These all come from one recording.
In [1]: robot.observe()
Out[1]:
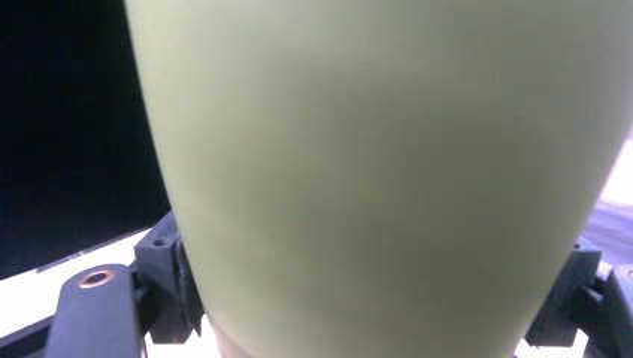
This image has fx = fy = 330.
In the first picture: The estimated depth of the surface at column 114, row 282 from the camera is 63 mm.
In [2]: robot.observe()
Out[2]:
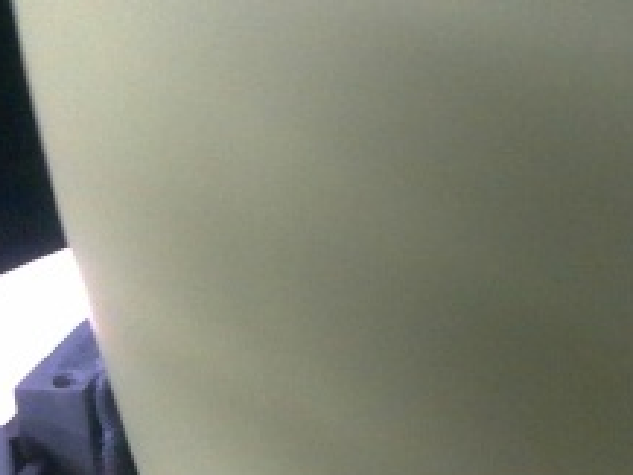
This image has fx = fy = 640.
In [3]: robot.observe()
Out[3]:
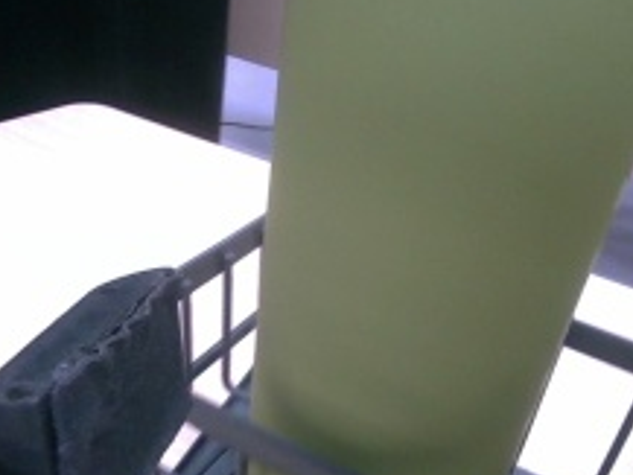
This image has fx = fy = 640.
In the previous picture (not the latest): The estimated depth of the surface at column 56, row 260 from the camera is 472 mm.
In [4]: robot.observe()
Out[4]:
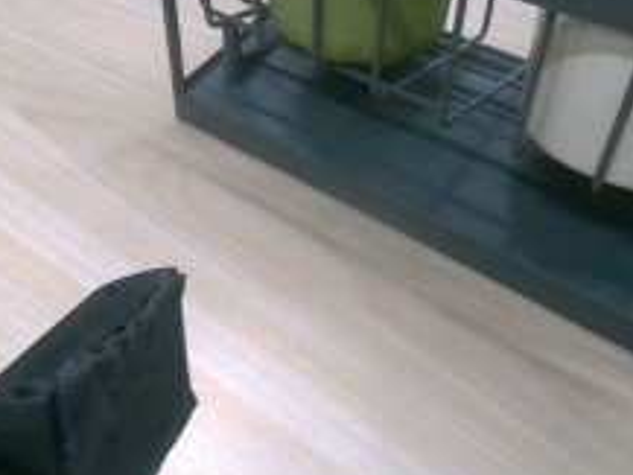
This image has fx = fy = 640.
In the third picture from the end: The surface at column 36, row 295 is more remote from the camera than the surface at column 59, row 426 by 360 mm.
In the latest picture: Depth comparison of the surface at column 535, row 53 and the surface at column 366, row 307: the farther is the surface at column 366, row 307.
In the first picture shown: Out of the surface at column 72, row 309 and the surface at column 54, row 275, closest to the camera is the surface at column 72, row 309.
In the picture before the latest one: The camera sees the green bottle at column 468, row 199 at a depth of 98 mm.
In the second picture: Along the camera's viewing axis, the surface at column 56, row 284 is 445 mm out.
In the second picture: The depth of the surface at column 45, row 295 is 430 mm.
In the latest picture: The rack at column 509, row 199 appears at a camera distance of 223 mm.
